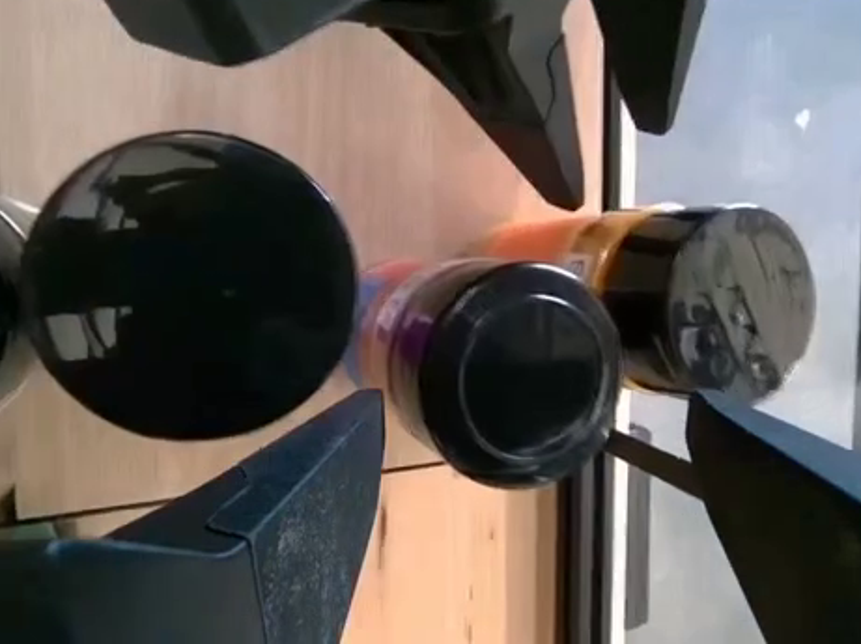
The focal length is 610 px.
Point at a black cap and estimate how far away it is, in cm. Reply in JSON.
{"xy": [191, 254], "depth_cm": 8.4}
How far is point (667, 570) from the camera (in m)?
1.405
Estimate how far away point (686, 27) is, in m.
0.157
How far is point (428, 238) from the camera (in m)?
0.211
